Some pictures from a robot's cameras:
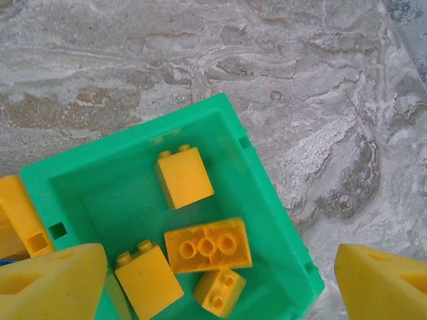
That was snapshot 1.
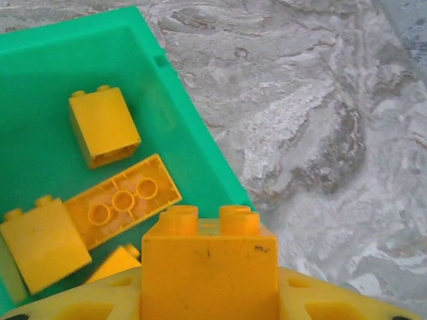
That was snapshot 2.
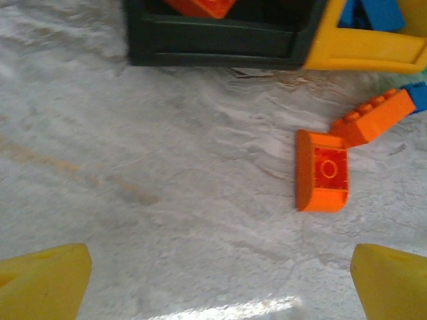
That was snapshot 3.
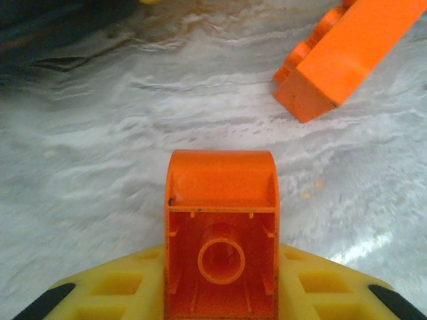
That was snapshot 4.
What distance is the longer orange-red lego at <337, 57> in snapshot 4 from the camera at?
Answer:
8.3 centimeters.
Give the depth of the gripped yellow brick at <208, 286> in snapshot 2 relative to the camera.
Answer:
7.1 centimeters.
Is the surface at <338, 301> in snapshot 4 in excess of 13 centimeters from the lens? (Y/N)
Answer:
N.
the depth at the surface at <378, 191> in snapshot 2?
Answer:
31.6 centimeters.
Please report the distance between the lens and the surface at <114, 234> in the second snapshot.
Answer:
18.4 centimeters.
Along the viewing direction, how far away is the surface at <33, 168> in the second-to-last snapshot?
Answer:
15.4 centimeters.
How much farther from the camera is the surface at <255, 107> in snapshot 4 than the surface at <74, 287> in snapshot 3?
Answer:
2.9 centimeters.
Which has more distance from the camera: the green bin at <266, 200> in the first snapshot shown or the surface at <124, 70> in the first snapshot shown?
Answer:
The surface at <124, 70> in the first snapshot shown.
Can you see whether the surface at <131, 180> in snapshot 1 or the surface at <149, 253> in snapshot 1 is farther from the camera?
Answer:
The surface at <131, 180> in snapshot 1.
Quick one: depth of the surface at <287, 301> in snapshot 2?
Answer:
6.9 centimeters.
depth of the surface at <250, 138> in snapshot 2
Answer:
27.3 centimeters.
